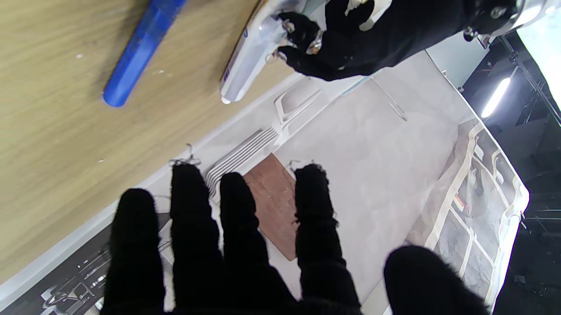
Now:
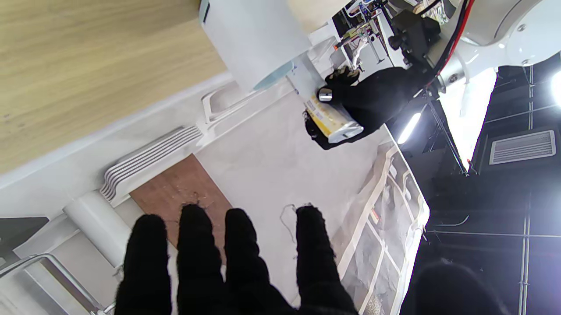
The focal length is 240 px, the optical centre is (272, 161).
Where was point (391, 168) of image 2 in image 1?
[476, 149]
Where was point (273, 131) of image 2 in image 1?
[342, 123]
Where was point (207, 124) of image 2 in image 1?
[281, 125]
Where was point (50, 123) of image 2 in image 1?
[176, 140]
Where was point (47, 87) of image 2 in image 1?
[182, 116]
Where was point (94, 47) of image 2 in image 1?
[215, 81]
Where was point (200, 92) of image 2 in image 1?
[272, 96]
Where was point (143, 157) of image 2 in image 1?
[233, 159]
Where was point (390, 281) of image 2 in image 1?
[481, 272]
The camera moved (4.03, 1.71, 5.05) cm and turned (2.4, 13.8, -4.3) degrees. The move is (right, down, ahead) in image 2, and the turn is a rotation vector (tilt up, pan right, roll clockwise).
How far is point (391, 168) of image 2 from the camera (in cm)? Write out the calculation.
In image 1: (476, 149)
Lens distortion: small
With the camera's turn undone = (476, 149) rotated by (-2.4, -13.8, 4.3) degrees = (392, 171)
Shift in y = 171 - 168 = 3 px, too small to triangulate
Estimated depth ≈ 112.3 cm
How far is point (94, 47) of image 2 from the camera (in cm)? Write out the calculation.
In image 1: (215, 81)
Lens distortion: small
With the camera's turn undone = (215, 81) rotated by (-2.4, -13.8, 4.3) degrees = (157, 79)
Shift in x = 157 - 94 = 63 px
Pixels from centre = 157 - 272 = -115 px
Depth = (focal length × move right - pixels from centre × move ahead) / shift = (240 × 4.03 - (-115) × 5.05) / 63 = (967.2 - (-580.75)) / 63 = 1547.95 / 63 = 24.6 cm
